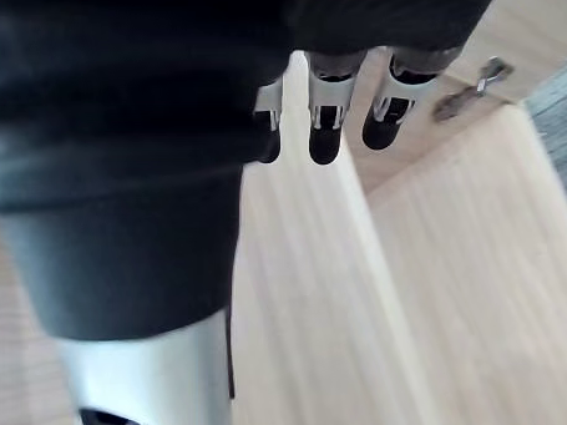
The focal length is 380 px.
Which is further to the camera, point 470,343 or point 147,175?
point 470,343

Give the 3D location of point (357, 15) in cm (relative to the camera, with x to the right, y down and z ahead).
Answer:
(1.4, -3.9, 8.0)

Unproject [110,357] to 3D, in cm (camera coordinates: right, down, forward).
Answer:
(-2.6, 2.2, 5.3)

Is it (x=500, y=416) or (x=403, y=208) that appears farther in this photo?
(x=403, y=208)

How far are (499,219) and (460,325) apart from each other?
0.16 meters

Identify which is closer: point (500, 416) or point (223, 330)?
point (223, 330)

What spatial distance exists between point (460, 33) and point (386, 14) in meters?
0.02

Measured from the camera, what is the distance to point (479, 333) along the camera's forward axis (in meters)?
0.53

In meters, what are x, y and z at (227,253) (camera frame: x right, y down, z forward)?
(-0.009, 0.007, 0.061)

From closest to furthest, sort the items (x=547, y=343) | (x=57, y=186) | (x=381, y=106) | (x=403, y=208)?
(x=57, y=186) → (x=381, y=106) → (x=547, y=343) → (x=403, y=208)

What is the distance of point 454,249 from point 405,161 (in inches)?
6.05

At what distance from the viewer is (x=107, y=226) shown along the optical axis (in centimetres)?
4.8

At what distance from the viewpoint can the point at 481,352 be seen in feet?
1.74

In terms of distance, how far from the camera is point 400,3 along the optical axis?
78 millimetres

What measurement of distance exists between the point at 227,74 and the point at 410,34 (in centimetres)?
5.1

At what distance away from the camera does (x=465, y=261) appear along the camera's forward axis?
0.55 metres

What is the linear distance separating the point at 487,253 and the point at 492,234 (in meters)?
0.03

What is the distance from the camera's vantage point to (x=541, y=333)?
19.16 inches

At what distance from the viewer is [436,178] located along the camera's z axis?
23.47 inches

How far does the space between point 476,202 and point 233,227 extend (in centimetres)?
56.0

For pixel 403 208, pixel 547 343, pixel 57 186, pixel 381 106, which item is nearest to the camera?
pixel 57 186

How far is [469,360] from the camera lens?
0.54 m

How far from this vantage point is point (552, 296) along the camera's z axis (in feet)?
1.59
